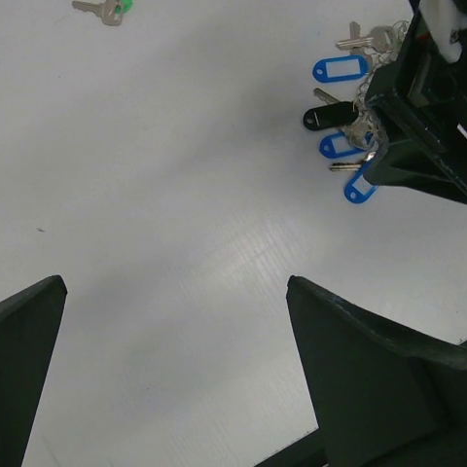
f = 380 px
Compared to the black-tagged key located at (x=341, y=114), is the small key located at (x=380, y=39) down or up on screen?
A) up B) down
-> A)
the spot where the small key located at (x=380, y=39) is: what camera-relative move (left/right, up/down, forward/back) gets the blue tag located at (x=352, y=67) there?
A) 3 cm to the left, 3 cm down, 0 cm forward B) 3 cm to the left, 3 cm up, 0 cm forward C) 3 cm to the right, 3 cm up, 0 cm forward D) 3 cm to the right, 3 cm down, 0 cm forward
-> C)
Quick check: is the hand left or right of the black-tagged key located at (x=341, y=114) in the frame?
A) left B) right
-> A)
